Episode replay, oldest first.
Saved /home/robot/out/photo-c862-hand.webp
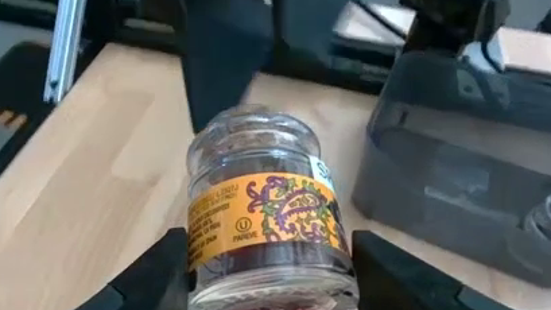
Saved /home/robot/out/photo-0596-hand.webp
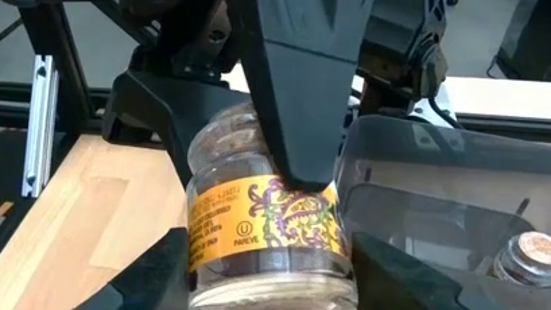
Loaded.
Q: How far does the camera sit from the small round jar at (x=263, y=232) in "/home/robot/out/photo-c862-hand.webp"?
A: 9.5 cm
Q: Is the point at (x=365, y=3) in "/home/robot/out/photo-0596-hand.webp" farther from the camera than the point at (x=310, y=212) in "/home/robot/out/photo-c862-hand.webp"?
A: yes
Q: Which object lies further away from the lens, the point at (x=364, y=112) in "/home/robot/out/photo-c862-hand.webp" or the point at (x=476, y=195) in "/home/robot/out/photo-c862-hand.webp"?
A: the point at (x=364, y=112) in "/home/robot/out/photo-c862-hand.webp"
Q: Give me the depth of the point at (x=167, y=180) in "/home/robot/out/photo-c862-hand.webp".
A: 38.3 cm
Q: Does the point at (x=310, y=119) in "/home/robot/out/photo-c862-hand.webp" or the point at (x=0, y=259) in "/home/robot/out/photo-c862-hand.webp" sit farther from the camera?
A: the point at (x=310, y=119) in "/home/robot/out/photo-c862-hand.webp"
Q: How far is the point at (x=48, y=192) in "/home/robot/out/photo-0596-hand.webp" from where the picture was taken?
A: 44.9 cm
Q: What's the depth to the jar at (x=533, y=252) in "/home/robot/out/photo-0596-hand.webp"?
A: 33.1 cm
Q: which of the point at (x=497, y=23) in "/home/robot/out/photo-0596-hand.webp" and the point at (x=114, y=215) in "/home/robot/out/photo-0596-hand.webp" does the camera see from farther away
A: the point at (x=497, y=23) in "/home/robot/out/photo-0596-hand.webp"
